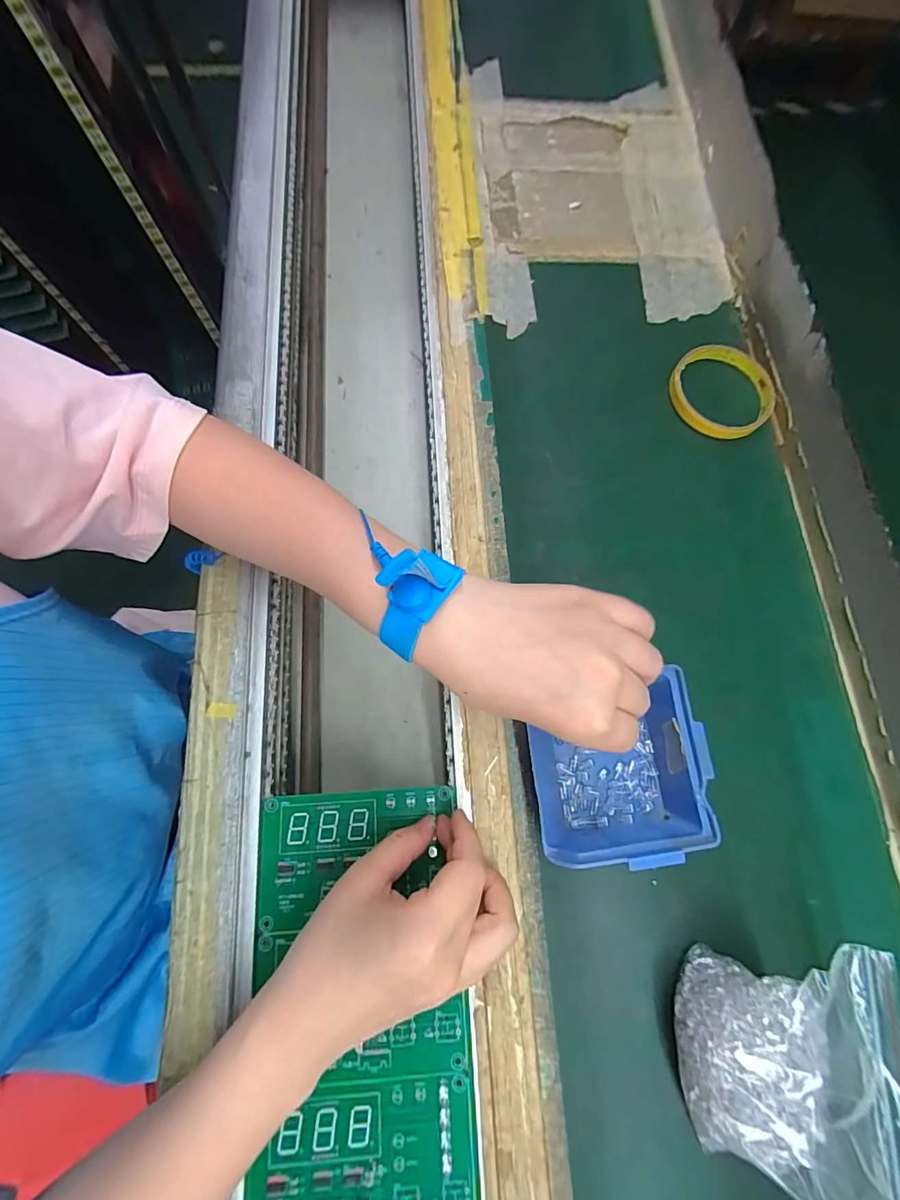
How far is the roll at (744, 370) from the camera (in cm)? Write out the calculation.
Edge pixels: (668, 392), (776, 392)
True span: about 9.0 cm
Span in pixels = 776 - 668 = 108 px
Focal length: about 450 px
Depth = focal length * true span / span in pixels = 450 * 9.0 / 108 = 37.5 cm
